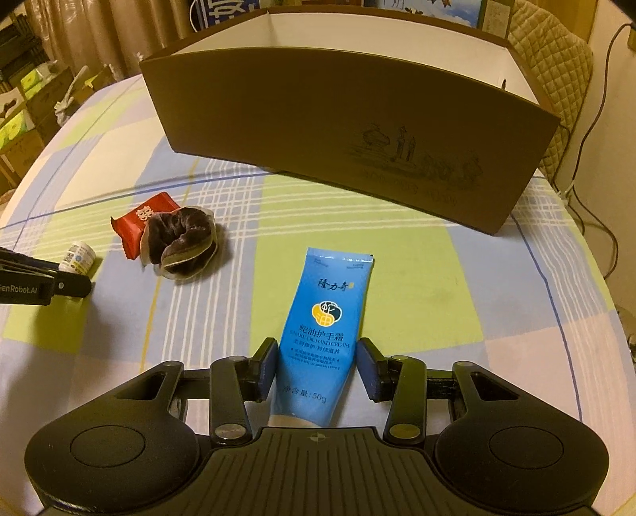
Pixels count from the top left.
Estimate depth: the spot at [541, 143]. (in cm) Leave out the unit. 13.1
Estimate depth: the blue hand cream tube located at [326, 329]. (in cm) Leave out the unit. 15.0
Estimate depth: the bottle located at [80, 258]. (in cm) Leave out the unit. 19.3
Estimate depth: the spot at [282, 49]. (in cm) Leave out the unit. 15.0
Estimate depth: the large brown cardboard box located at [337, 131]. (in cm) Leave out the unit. 19.6
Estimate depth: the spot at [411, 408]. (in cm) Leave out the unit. 6.7
